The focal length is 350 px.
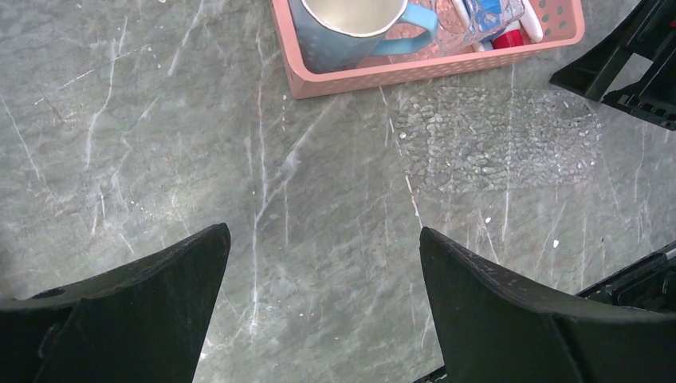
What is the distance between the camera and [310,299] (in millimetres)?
335

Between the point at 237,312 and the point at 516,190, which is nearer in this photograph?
the point at 237,312

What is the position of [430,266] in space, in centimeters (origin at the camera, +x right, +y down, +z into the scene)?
(3.6, 2.8, 13.3)

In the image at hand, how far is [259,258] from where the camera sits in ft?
1.055

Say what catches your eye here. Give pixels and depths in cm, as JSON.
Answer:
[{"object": "blue mug", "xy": [351, 29], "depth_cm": 23.8}]

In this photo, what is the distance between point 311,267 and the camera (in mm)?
336

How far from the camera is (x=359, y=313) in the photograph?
0.350 metres

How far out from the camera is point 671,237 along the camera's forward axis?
1.595ft

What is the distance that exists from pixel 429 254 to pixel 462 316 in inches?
1.50

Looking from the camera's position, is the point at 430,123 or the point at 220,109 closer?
the point at 220,109

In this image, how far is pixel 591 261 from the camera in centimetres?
44.2

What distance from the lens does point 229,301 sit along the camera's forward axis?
31.4cm

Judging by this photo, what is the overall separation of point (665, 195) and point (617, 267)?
0.135 meters

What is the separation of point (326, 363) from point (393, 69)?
281 mm

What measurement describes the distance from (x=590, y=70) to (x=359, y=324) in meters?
0.361

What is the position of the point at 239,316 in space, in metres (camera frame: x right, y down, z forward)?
(-0.090, 0.113, 0.316)

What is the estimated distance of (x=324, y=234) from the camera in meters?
0.340

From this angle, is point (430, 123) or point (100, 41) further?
point (430, 123)
